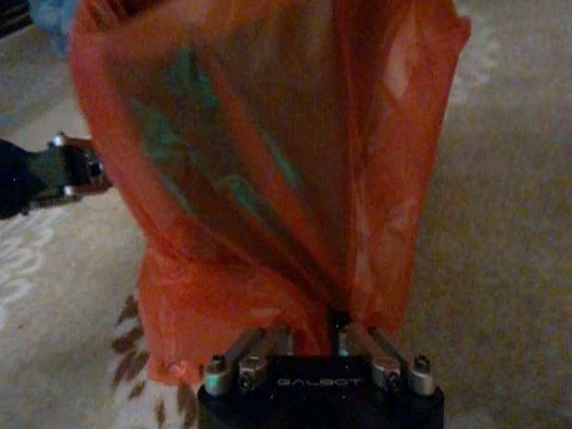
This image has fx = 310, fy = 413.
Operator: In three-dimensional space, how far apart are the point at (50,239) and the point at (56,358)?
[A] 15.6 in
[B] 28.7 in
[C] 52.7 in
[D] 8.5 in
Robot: [D]
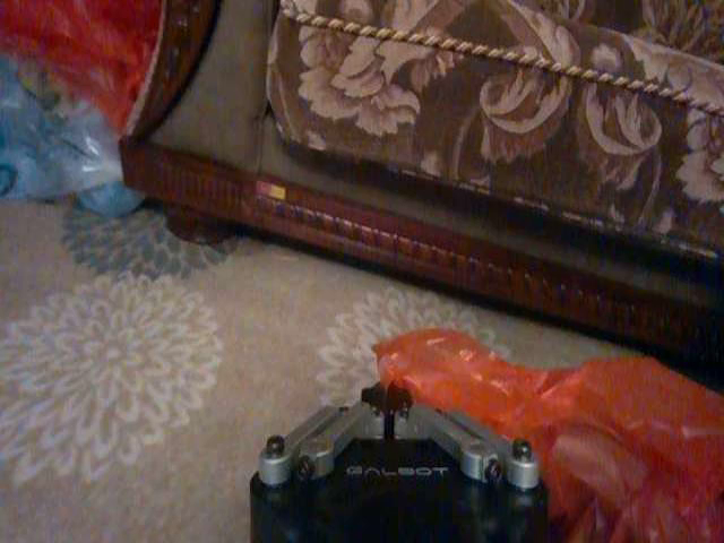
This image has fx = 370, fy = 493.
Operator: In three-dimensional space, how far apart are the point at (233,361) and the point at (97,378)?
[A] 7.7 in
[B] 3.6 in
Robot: [A]
